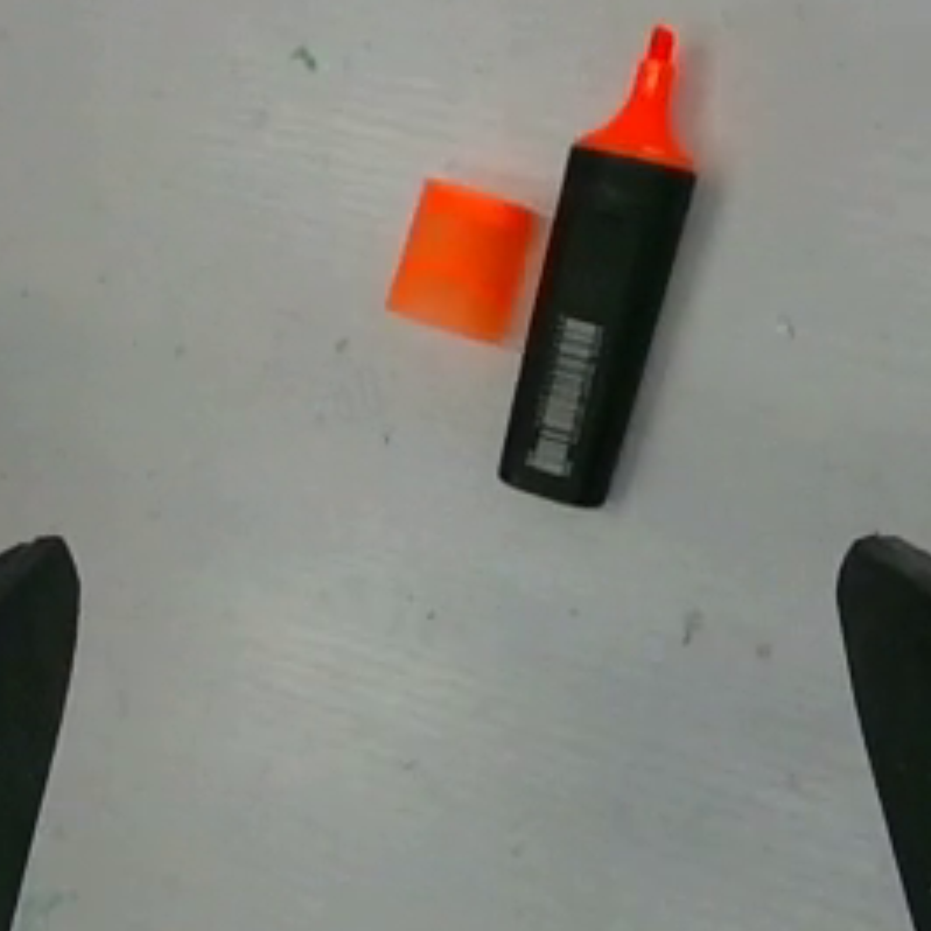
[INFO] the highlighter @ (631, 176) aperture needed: 25 mm
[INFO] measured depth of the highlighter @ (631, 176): 280 mm
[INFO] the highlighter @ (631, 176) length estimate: 100 mm
